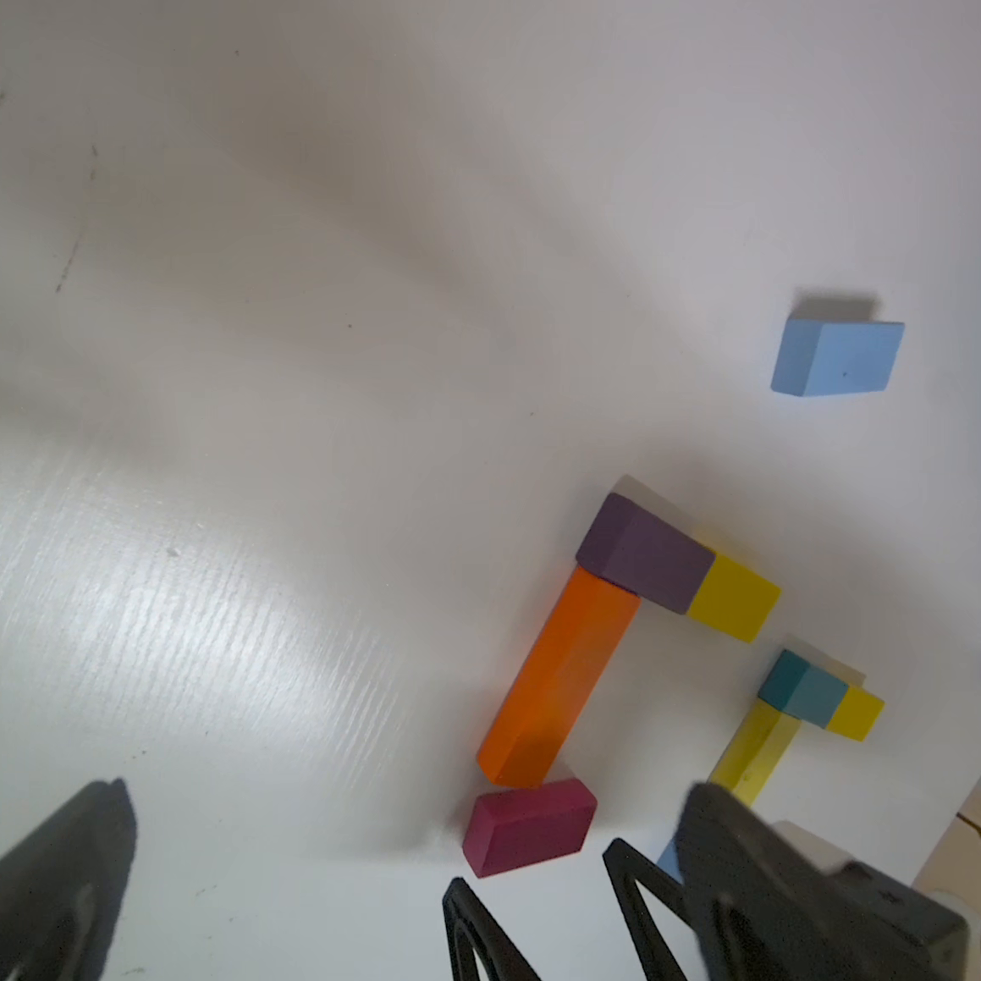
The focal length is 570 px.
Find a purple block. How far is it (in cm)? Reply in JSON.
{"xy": [636, 551], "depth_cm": 22.0}
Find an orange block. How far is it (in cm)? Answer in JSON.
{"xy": [580, 636], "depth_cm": 22.3}
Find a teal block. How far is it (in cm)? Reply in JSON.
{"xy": [800, 689], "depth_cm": 31.3}
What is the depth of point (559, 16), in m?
0.157
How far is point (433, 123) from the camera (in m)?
0.152
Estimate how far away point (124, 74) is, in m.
0.123
